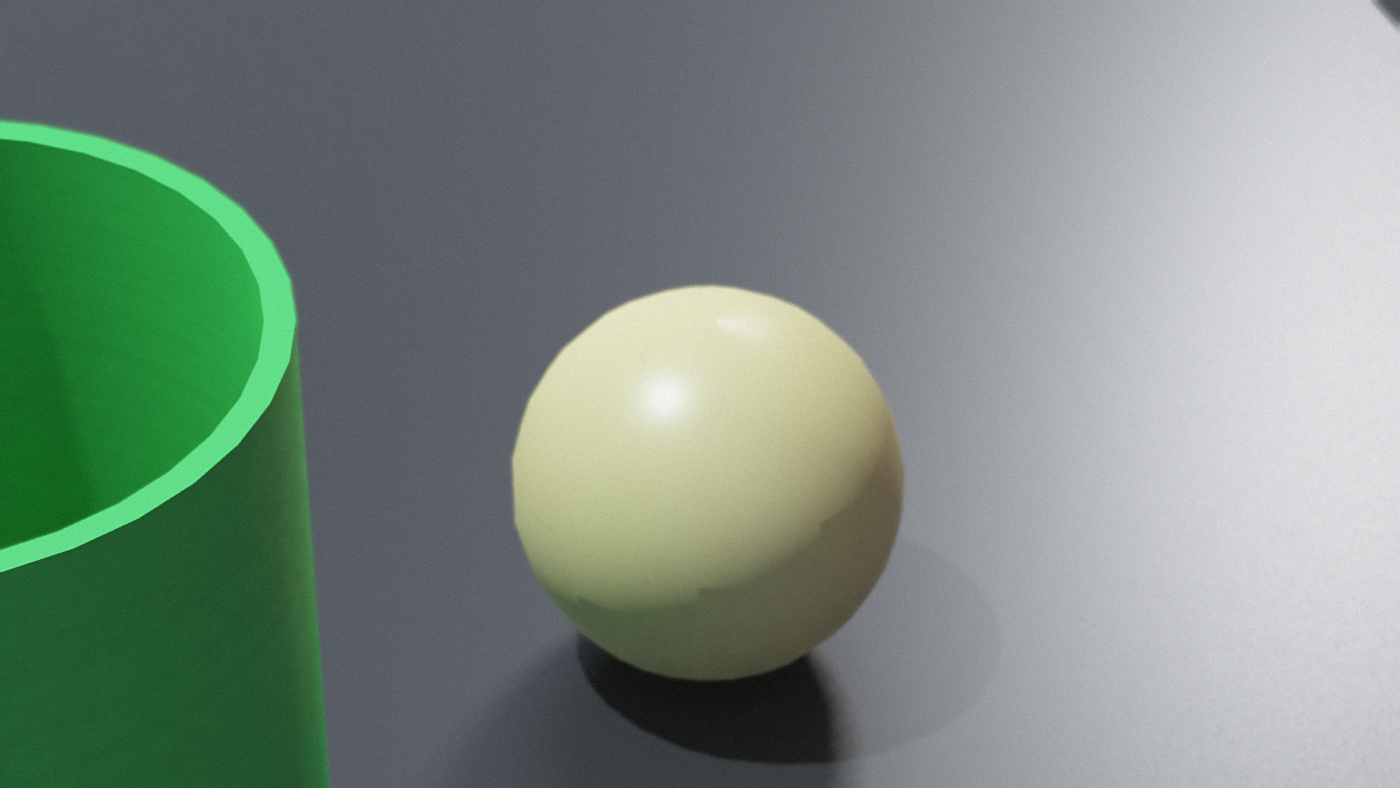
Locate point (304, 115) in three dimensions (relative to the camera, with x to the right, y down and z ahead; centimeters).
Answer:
(-5.7, -4.0, 63.1)

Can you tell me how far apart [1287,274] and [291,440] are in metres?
0.212

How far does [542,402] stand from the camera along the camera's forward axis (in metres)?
0.511

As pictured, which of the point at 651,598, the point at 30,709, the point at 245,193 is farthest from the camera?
the point at 245,193

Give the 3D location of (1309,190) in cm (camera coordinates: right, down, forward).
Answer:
(8.5, -2.8, 61.4)

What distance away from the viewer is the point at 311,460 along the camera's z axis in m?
0.563

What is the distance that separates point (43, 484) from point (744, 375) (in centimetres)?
8.1

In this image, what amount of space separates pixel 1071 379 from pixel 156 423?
155 mm

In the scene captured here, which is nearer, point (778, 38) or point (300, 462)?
point (300, 462)

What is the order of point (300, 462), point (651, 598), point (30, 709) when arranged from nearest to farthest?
point (30, 709)
point (300, 462)
point (651, 598)

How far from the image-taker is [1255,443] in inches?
22.25

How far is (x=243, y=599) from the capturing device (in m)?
0.417

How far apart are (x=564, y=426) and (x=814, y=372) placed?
0.097 ft

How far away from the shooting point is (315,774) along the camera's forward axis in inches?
17.56

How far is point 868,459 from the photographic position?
19.93 inches

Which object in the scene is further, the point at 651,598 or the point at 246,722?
the point at 651,598

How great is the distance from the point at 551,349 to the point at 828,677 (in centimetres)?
7.7

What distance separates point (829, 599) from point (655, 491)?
25 mm

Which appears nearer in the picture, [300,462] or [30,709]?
[30,709]

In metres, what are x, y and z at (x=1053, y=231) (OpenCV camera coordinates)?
(0.049, -0.022, 0.606)

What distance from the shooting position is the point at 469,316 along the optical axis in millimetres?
590

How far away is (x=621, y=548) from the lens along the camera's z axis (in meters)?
0.500

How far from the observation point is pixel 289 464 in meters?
0.422
